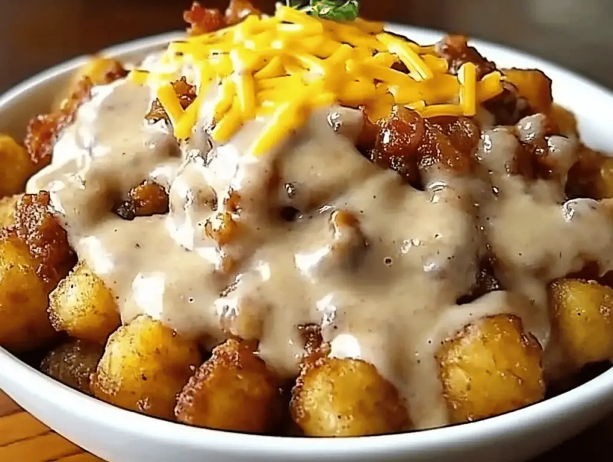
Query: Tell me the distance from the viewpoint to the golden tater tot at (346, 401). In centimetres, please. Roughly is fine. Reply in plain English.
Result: Roughly 32 cm.
